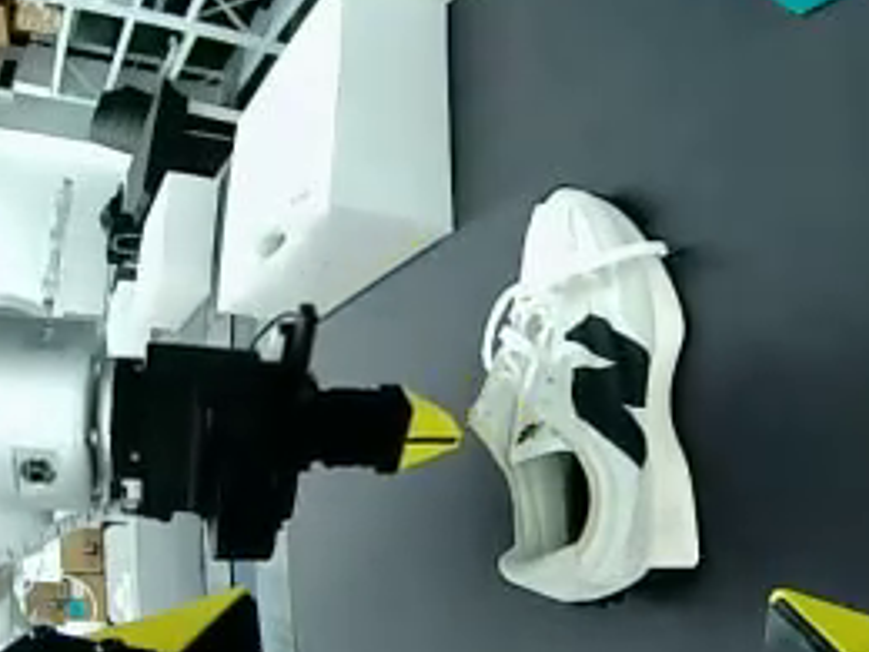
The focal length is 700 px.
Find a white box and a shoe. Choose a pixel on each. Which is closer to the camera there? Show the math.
White box: pixel (342, 142), depth ~ 63.3 cm
Shoe: pixel (579, 346), depth ~ 44.3 cm
Comparison: 44.3 < 63.3
Answer: shoe
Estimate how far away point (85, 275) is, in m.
4.113
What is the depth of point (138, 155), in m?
3.543
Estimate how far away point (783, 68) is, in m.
0.414
